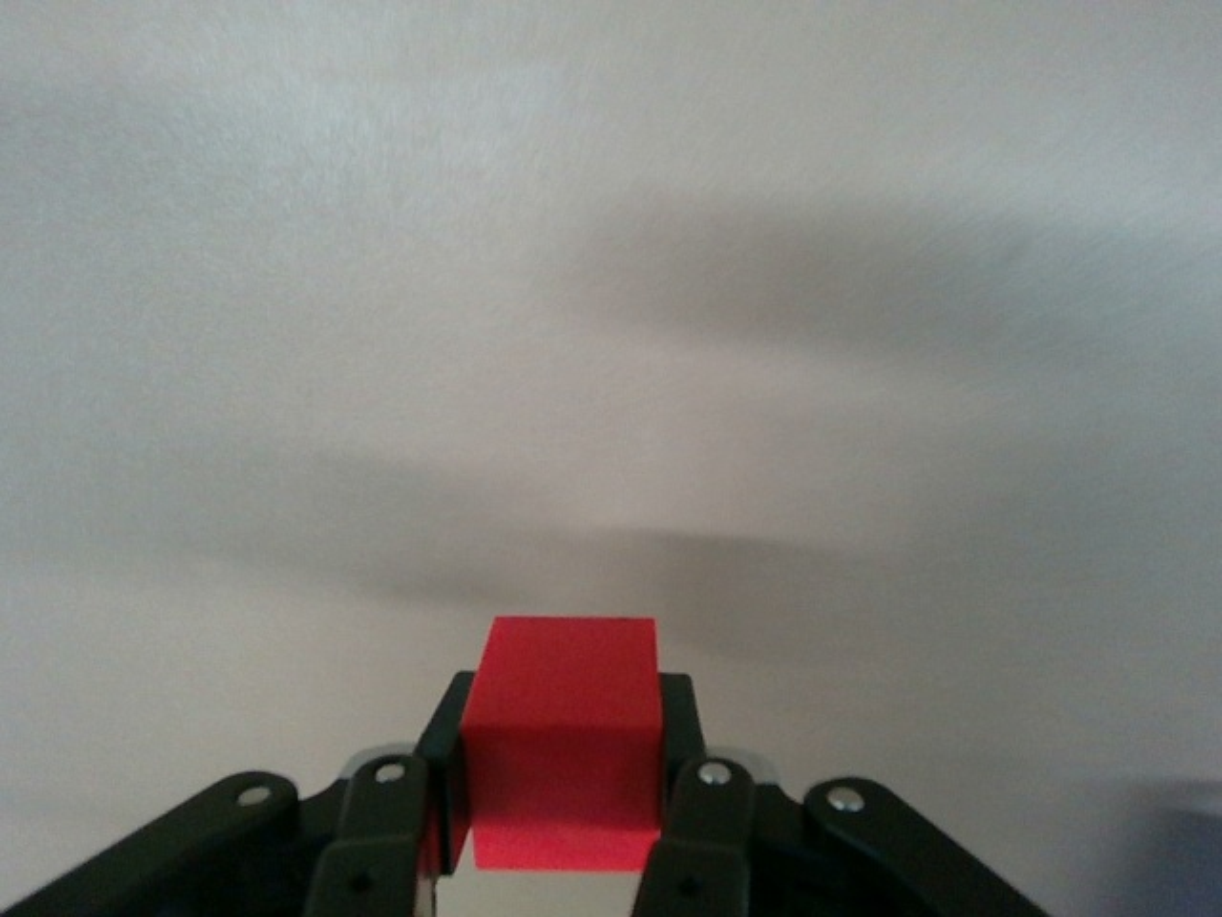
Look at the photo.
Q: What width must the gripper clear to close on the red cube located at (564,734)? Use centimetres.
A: Maybe 3.5 centimetres.
